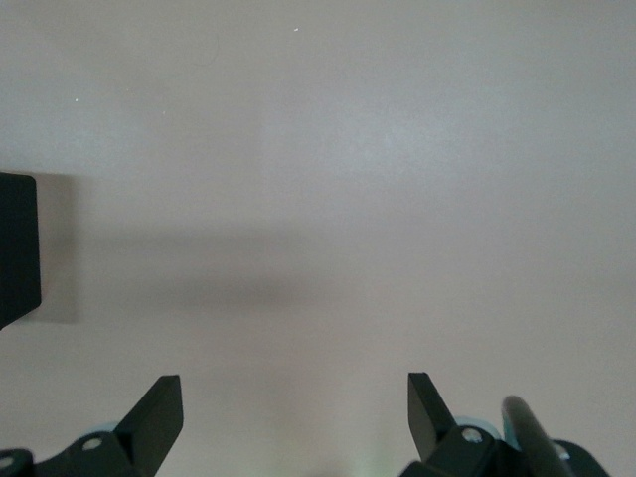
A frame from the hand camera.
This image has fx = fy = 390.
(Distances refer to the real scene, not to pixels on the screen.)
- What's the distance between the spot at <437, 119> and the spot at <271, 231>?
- roughly 31.4 cm
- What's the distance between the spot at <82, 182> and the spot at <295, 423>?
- roughly 54.2 cm
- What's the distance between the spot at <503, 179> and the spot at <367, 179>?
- roughly 21.6 cm
